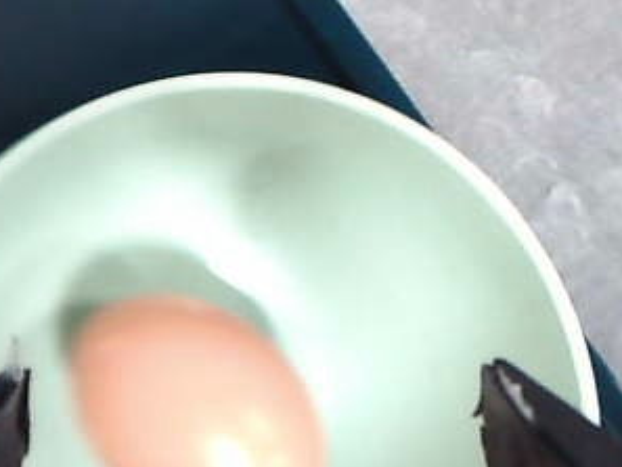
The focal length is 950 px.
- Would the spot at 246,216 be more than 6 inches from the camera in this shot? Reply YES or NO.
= YES
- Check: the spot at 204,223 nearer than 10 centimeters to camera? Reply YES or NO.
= NO
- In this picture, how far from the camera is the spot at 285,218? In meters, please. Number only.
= 0.234
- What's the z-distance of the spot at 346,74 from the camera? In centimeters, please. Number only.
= 25.1
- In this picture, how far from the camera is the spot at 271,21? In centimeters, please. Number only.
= 25.2
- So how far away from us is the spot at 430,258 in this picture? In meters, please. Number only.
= 0.218
